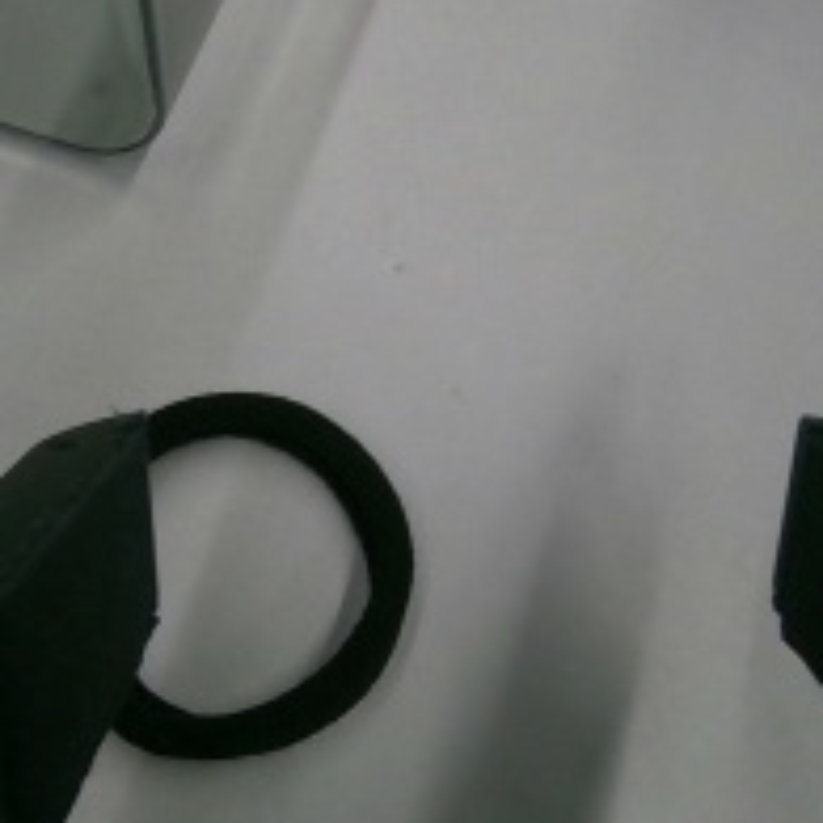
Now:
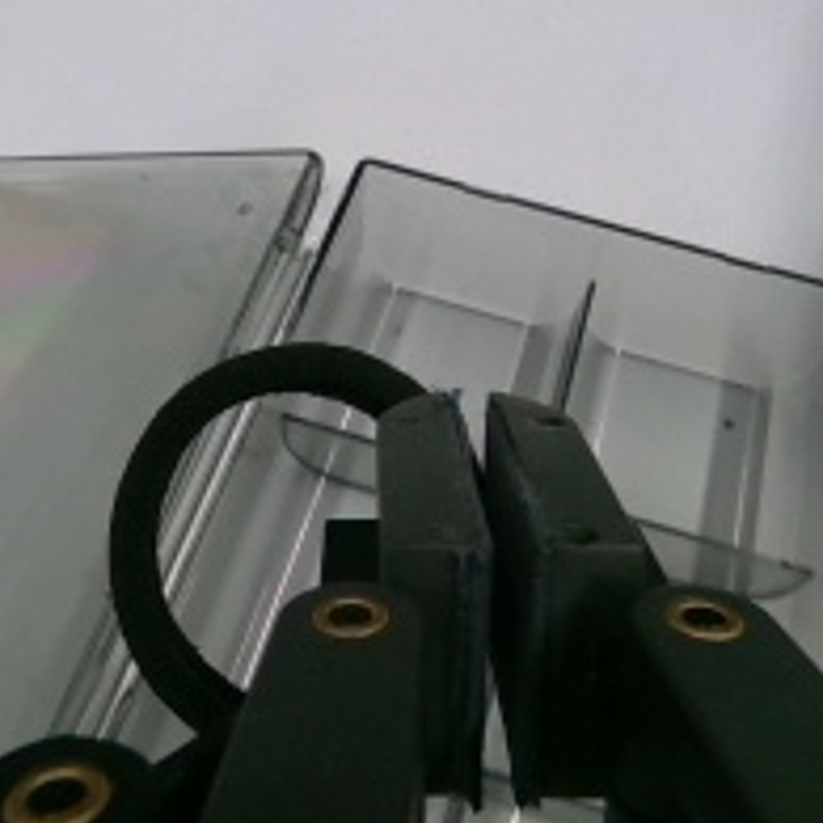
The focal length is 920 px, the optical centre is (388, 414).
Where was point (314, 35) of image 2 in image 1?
out of view
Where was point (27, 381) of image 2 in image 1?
out of view
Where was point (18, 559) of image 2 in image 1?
out of view
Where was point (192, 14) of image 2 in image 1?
out of view
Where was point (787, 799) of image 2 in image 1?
on the gripper
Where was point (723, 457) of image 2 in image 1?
out of view
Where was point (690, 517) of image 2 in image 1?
out of view
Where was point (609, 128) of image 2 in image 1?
out of view
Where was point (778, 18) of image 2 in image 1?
out of view
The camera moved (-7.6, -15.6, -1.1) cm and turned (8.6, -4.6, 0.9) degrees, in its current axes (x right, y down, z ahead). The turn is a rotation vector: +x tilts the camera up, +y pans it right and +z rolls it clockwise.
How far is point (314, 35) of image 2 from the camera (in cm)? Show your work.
Match in image 1: out of view, so can't triangulate
Estimated depth ≈ 29.5 cm
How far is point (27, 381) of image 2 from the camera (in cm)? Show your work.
Match in image 1: out of view, so can't triangulate
Estimated depth ≈ 23.2 cm
